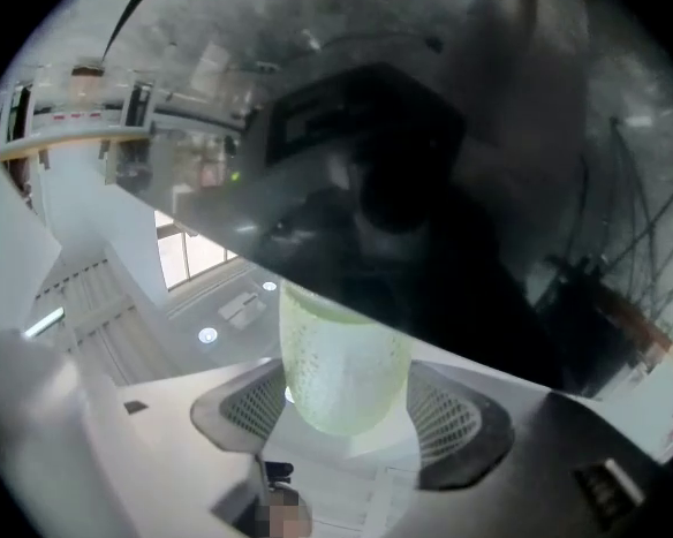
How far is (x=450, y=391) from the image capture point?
0.193 feet

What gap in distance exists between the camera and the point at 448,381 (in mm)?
64

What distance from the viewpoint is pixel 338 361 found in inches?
2.95

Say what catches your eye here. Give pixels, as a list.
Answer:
- cup (341,369)

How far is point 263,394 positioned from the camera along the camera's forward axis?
0.250ft

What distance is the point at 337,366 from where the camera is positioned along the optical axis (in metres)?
0.08

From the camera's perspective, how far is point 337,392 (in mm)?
79
